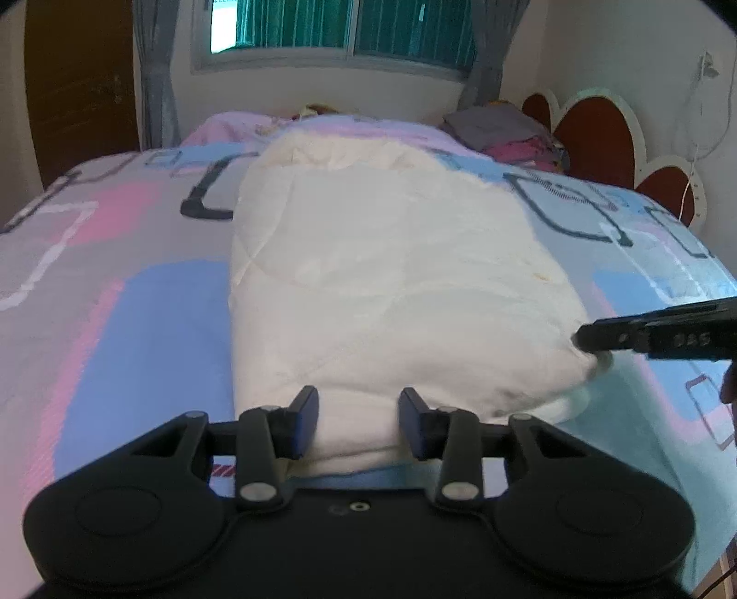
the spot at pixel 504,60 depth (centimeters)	151
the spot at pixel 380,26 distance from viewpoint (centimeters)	139
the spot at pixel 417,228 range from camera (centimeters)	21
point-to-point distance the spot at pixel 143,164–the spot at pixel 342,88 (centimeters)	148
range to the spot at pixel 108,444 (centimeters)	17
